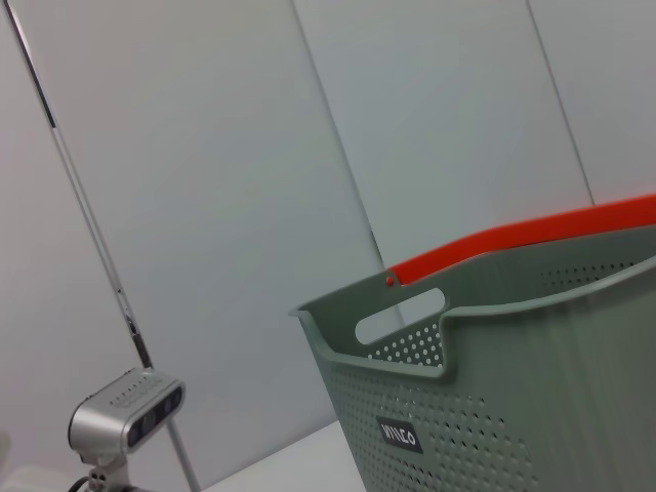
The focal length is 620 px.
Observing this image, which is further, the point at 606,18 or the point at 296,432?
the point at 296,432

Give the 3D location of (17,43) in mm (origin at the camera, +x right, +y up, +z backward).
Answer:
(-387, 251, -767)

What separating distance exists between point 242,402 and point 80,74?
18.58 inches

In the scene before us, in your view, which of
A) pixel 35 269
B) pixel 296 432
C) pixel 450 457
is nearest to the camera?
pixel 450 457

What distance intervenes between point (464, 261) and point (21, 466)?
0.570 metres

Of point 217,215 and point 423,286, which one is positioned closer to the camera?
point 423,286

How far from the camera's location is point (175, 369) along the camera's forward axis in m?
0.809

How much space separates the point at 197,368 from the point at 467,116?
0.466m

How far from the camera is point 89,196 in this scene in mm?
786

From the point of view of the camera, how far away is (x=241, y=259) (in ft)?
2.788

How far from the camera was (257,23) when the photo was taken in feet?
2.887

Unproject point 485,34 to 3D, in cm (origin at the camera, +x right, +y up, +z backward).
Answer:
(15.2, 21.5, -62.9)

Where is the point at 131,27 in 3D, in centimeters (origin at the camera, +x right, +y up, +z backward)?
(-26.3, 28.8, -81.6)

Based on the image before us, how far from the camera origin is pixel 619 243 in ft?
1.754

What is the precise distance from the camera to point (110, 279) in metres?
0.788

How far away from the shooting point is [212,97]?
2.788ft

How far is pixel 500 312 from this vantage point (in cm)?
30.1

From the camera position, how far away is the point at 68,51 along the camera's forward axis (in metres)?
0.786

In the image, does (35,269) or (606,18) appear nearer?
(606,18)

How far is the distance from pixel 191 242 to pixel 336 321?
0.981 feet

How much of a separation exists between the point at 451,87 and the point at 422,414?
1.351 feet

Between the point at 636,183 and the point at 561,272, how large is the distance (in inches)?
4.34

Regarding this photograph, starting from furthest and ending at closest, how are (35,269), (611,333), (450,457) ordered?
1. (35,269)
2. (450,457)
3. (611,333)
